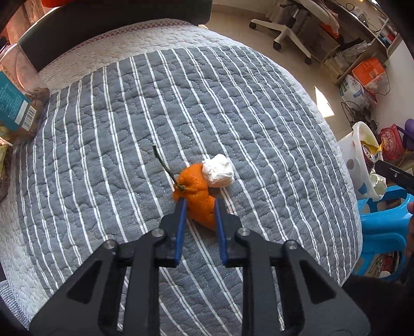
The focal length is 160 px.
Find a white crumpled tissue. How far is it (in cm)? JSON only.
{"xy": [219, 174], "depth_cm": 13.9}
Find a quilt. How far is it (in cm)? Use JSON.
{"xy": [233, 103], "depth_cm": 19.3}
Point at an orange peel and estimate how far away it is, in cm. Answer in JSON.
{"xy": [198, 199], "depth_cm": 12.8}
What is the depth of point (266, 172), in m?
0.168
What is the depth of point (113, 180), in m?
0.142
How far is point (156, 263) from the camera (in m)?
0.063
